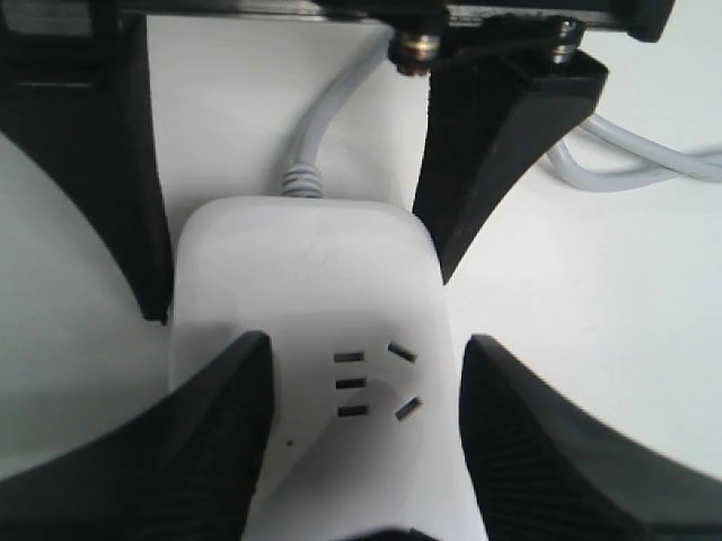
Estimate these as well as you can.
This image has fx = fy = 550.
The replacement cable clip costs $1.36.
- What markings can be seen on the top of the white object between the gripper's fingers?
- It has a few short, dark slots on its white top.
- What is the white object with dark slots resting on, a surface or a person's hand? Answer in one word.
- Surface
- Camera-wise, the spot at pixel <604, 34> or the spot at <306, 272>, which is closer?
- The spot at <306, 272>, it seems.
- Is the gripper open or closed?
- It is open
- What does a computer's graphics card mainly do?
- Produces images for the screen
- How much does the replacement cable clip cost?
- The replacement cable clip costs $1.36.
- closer one? the spot at pixel <519, 458> / the spot at pixel <84, 365>
- The spot at pixel <519, 458> is nearer.
